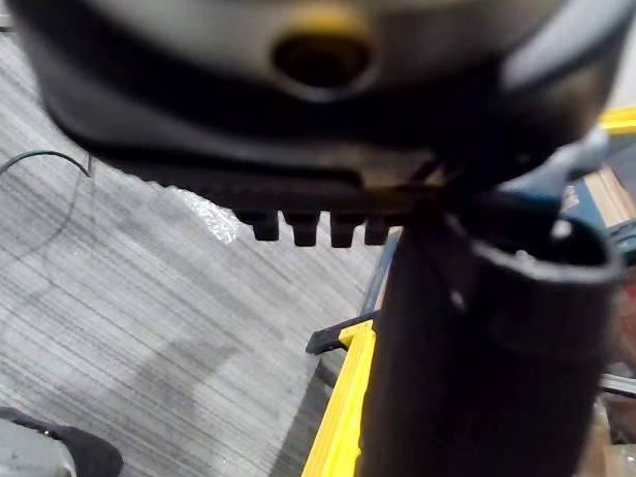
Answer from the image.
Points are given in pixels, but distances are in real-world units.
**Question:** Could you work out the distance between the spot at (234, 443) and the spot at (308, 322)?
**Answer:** Around 30.6 cm

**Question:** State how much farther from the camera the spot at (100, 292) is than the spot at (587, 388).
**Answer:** Around 51.1 cm

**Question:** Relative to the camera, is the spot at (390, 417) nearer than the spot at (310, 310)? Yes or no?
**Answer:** Yes

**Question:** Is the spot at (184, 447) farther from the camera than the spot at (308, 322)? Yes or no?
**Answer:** No

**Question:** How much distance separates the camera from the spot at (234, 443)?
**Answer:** Around 57.9 cm

